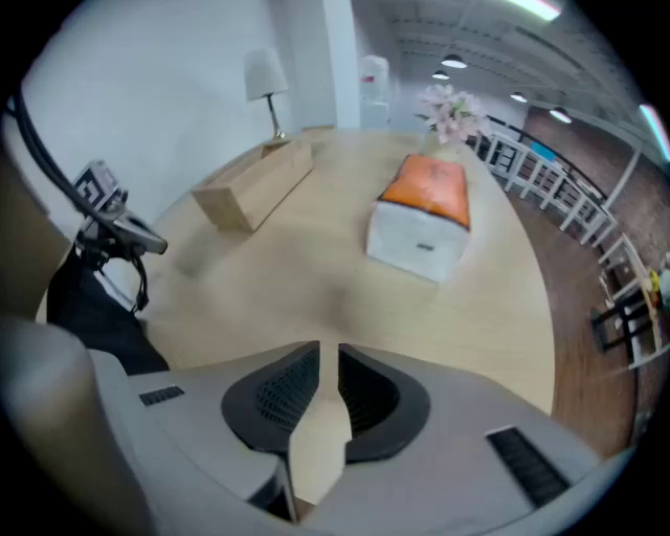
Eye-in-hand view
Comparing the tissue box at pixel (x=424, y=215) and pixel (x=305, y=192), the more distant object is pixel (x=305, y=192).
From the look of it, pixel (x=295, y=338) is fourteen centimetres from the camera.
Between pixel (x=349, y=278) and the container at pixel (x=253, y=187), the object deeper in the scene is the container at pixel (x=253, y=187).
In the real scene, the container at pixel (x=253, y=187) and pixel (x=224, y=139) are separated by sixty-four centimetres, point to point.
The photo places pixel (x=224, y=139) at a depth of fifty centimetres.
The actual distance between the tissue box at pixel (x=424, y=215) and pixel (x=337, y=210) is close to fourteen centimetres.
